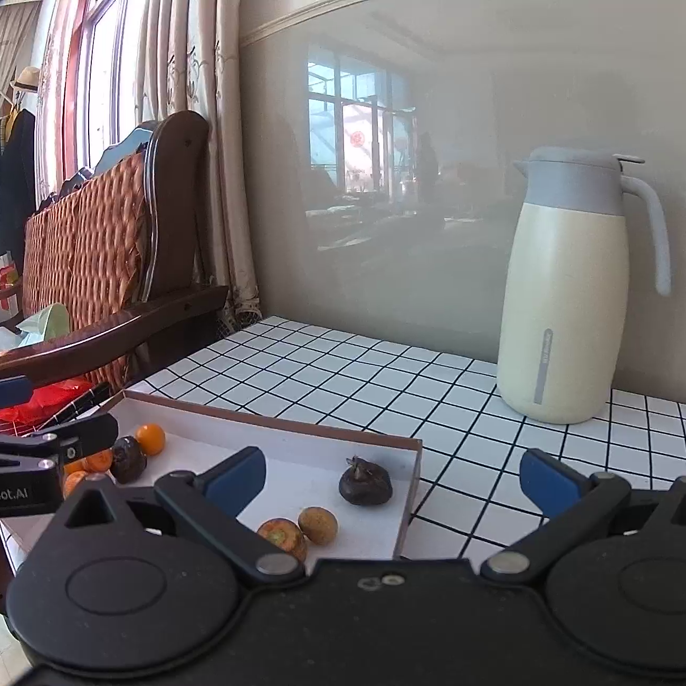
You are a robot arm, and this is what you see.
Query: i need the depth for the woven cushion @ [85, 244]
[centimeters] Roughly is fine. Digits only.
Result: 70
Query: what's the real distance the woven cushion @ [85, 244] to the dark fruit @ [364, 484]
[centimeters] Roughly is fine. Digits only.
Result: 90
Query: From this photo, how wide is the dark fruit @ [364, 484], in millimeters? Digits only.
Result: 41
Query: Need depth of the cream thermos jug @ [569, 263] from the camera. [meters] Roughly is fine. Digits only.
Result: 0.32
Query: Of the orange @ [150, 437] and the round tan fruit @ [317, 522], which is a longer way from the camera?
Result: orange
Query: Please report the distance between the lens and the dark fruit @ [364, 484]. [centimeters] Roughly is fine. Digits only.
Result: 29
